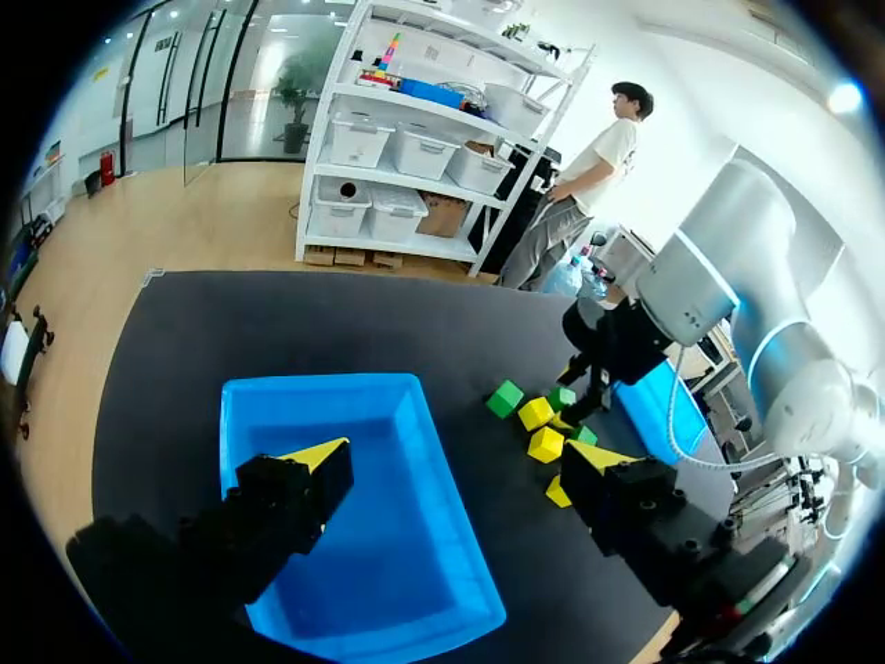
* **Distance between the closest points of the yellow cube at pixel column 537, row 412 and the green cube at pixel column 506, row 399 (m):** 0.010 metres
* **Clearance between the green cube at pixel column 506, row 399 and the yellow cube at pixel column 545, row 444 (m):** 0.040 metres
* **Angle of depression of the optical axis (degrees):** 42 deg
